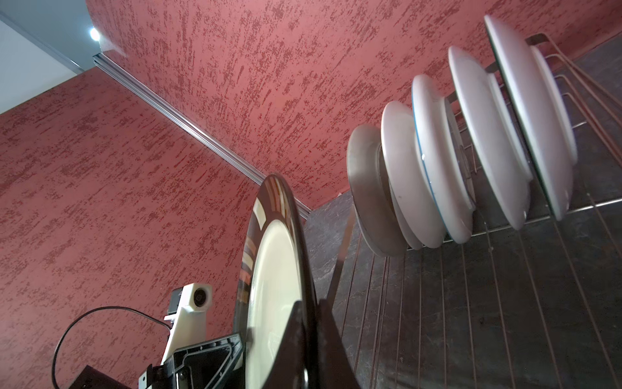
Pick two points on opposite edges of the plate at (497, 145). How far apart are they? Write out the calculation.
True span ≈ 16.6 cm
Edge pixels: (460, 49), (525, 218)
Span in pixels = √((525 - 460)² + (218 - 49)²) = 181 px
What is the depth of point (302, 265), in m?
0.086
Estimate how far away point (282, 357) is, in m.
0.064
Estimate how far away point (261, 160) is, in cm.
86.9
